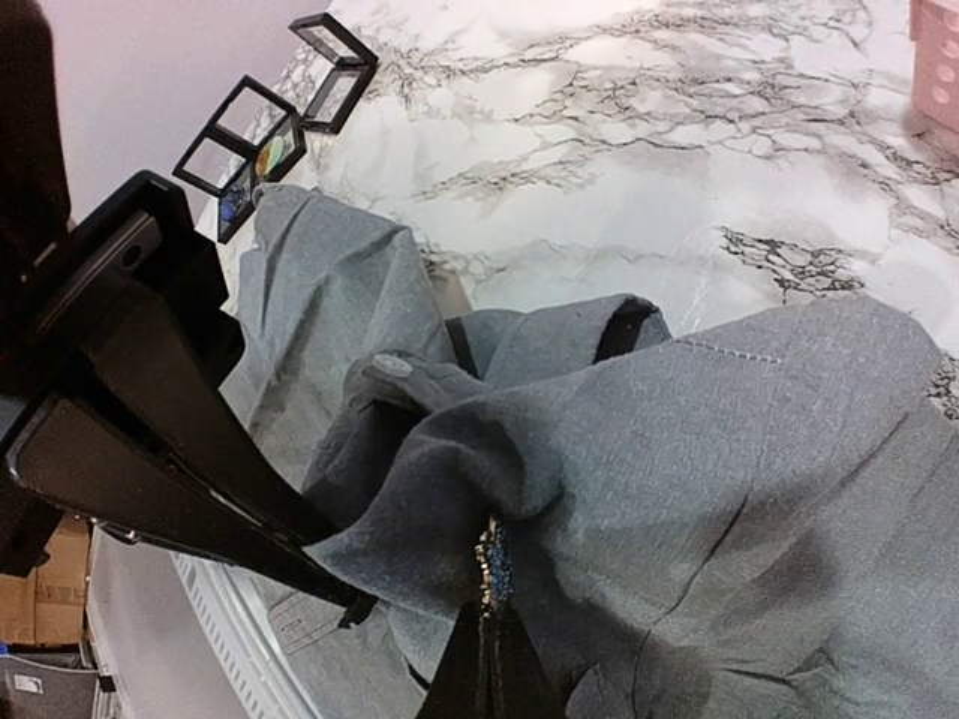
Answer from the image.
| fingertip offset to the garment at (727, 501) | Right 5.3 cm, then up 1.6 cm, then forward 1.6 cm |
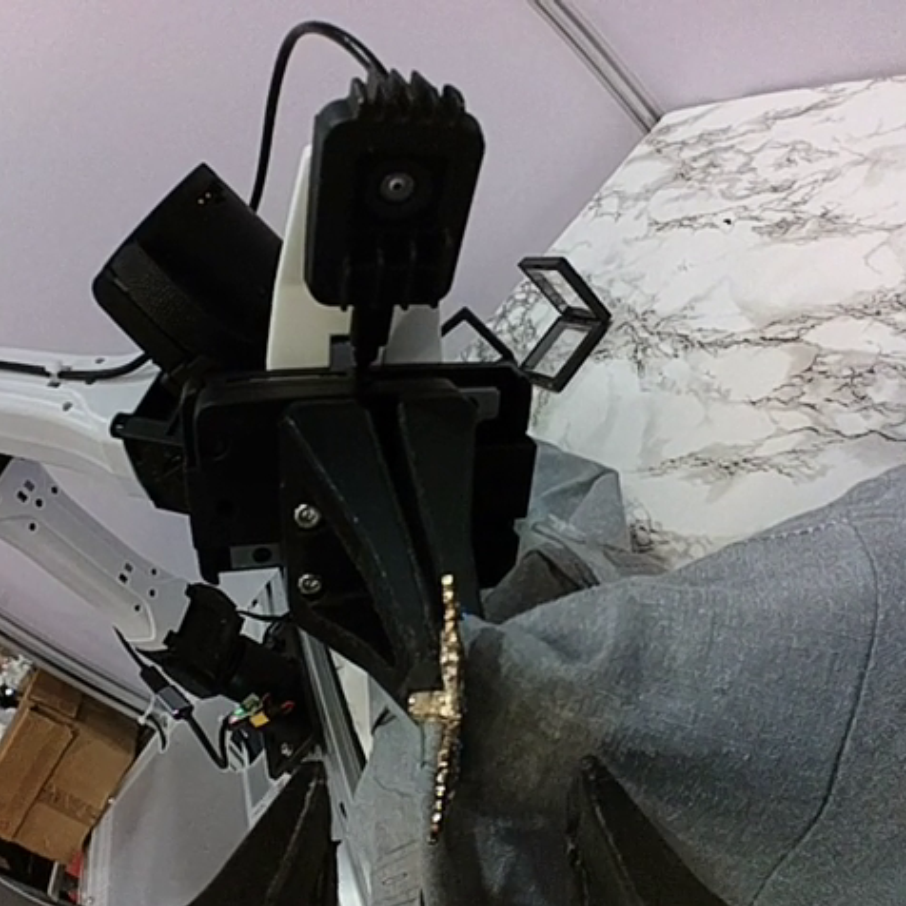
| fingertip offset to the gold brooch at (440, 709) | Left 0.1 cm, then up 1.4 cm, then forward 0.5 cm |
